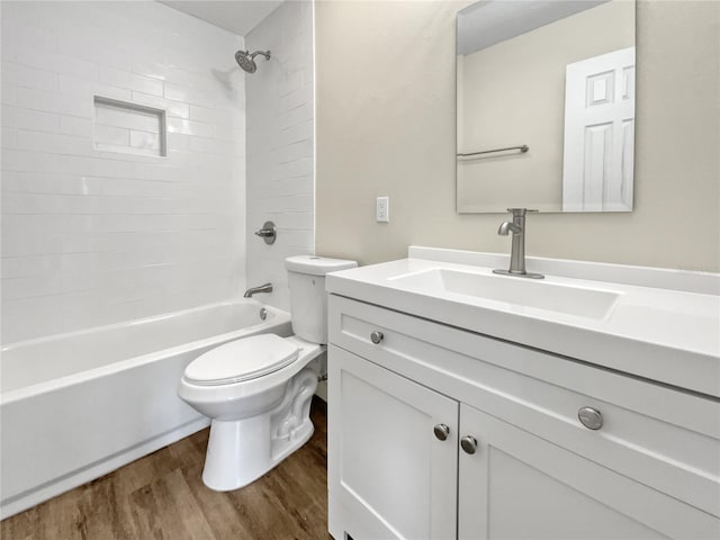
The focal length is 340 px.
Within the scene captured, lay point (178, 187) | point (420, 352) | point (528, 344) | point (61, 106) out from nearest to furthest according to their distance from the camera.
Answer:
1. point (528, 344)
2. point (420, 352)
3. point (61, 106)
4. point (178, 187)

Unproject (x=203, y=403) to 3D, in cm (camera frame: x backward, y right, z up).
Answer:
(-125, -57, -49)

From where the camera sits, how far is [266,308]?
2.25 meters

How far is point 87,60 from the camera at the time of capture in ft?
5.99

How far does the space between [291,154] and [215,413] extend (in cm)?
146

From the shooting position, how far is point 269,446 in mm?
1479

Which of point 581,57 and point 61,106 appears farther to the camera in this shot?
point 61,106

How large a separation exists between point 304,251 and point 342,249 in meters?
0.35

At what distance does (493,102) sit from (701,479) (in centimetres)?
112

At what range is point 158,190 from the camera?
6.95 ft

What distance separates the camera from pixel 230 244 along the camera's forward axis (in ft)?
8.13

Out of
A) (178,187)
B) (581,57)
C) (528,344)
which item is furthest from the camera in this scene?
(178,187)

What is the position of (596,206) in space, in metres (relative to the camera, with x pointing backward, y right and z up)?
(-0.99, 0.69, 0.18)

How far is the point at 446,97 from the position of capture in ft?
4.26

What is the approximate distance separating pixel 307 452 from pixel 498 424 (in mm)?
1171

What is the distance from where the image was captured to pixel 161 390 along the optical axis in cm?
155

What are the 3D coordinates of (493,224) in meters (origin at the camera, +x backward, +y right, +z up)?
(-1.21, 0.47, 0.16)

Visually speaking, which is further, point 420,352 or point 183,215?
point 183,215

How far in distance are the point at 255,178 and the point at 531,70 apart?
5.94 ft

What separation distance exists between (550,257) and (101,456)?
1875mm

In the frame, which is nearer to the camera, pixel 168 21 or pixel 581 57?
pixel 581 57

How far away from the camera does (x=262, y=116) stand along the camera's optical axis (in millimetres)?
2271

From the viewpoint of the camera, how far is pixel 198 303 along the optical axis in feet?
7.70
